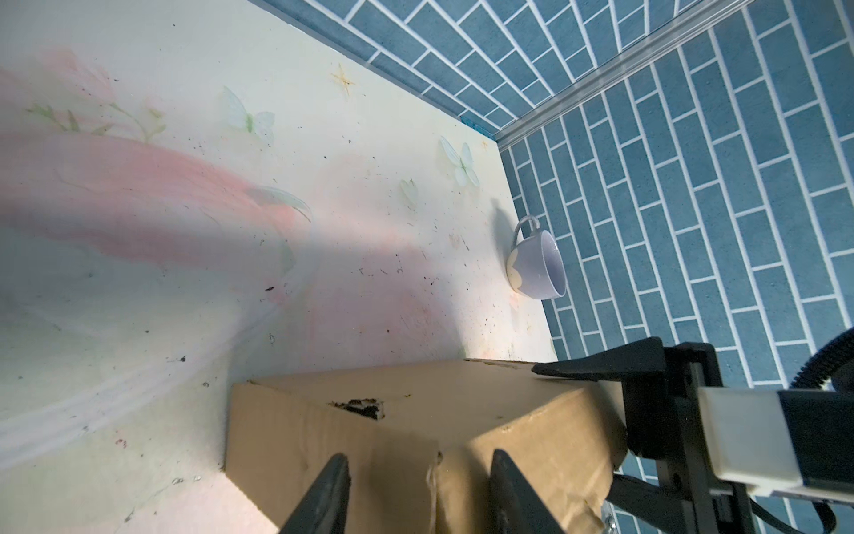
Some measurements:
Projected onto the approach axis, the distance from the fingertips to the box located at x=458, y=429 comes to 1 cm.
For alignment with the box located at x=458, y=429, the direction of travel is right.
